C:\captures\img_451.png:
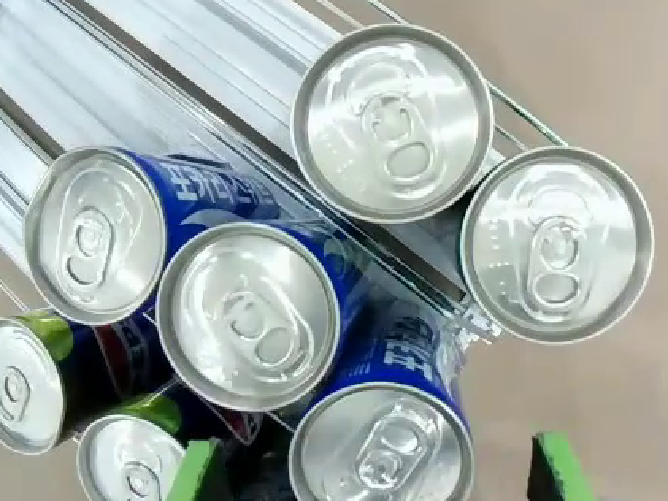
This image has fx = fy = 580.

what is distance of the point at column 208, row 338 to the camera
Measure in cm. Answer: 15.6 centimetres.
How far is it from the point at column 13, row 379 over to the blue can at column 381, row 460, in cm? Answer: 13.7 centimetres.
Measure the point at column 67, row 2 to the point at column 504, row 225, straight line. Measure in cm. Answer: 29.6 centimetres.
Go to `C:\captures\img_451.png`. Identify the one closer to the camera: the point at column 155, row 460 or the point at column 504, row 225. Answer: The point at column 504, row 225.
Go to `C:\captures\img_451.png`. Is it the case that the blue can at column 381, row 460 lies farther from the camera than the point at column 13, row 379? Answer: No.
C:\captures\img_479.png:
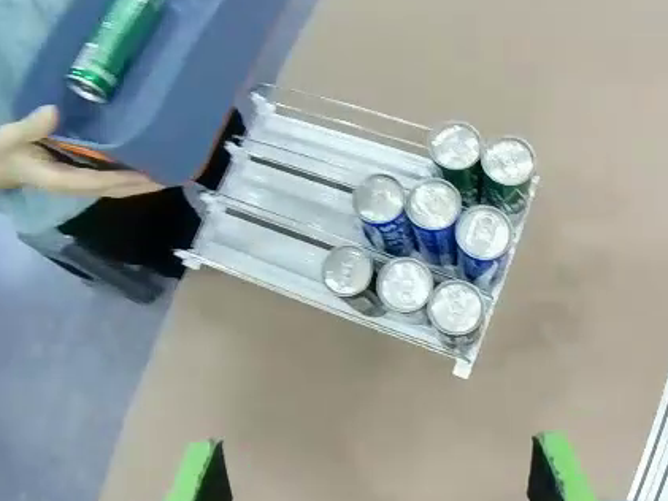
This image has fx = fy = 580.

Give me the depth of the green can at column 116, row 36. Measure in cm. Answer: 50.9 centimetres.
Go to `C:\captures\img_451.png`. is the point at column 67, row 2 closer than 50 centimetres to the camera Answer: Yes.
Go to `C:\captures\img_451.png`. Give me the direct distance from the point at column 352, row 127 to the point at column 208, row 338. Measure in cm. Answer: 7.0 centimetres.
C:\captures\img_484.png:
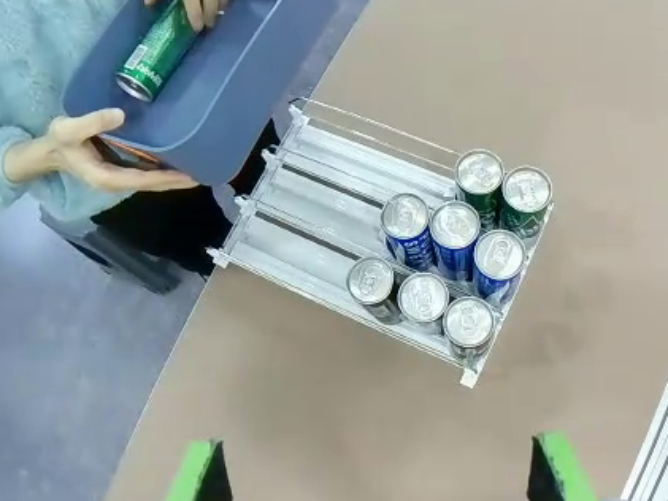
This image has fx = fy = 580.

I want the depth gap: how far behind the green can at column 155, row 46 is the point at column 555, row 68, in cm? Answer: 18.7 centimetres.
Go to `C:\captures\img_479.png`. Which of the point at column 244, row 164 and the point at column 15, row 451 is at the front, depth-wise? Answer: The point at column 244, row 164.
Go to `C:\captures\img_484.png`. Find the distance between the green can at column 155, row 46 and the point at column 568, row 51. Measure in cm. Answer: 56.7 centimetres.
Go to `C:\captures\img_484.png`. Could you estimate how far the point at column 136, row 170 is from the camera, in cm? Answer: 52.2 centimetres.
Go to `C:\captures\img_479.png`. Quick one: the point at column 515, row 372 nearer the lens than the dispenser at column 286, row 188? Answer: Yes.
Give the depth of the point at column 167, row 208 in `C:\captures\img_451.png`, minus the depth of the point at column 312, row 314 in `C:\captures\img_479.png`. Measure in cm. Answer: -51.5 centimetres.
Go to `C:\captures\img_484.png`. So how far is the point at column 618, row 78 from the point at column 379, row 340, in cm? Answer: 50.0 centimetres.
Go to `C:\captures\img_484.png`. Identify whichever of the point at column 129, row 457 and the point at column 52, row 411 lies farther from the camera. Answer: The point at column 52, row 411.
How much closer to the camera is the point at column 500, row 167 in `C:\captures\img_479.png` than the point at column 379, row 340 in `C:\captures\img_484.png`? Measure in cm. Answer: 17.2 centimetres.
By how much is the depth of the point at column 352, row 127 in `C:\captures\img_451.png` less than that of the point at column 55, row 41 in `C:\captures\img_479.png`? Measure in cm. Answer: 36.4 centimetres.
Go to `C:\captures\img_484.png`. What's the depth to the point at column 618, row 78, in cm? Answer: 72.2 centimetres.
